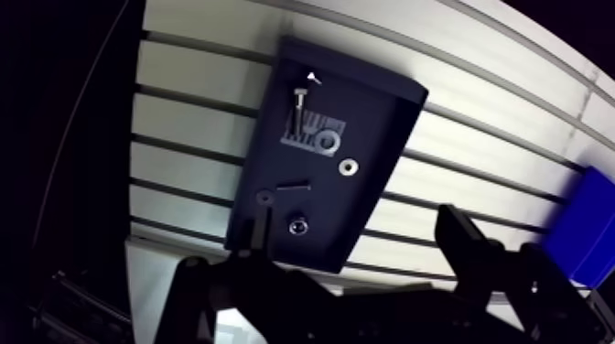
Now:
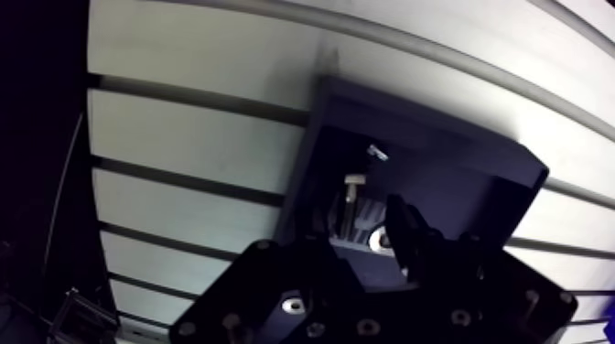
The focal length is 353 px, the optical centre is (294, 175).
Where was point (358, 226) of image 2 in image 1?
[305, 131]
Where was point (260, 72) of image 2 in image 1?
[248, 33]
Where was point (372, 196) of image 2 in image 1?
[313, 109]
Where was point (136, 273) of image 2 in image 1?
[152, 176]
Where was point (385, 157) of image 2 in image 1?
[320, 83]
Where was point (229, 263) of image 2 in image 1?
[220, 162]
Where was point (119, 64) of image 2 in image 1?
[164, 25]
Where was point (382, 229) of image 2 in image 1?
[321, 134]
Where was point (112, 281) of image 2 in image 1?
[131, 186]
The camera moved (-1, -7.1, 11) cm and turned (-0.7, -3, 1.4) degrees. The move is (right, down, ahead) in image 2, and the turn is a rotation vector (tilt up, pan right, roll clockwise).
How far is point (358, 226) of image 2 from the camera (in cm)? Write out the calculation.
Match in image 1: (305, 131)
Lens distortion: small
Corrected for the turn = (305, 131) rotated by (0.7, 3, -1.4) degrees = (322, 126)
Parallax in y = 126 - 226 = -100 px
Pixels from centre = 126 - 175 = -49 px
Depth = (focal length * move down - pixels from centre * move ahead) / parallax = (353 * (-7.1) - (-49) * 11) / (-100) = (-2506.3 - (-539)) / (-100) = -1967.3 / (-100) = 19.7 cm
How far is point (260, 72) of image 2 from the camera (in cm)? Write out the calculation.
Match in image 1: (248, 33)
Lens distortion: too large to triangulate
Depth ≈ 15.9 cm
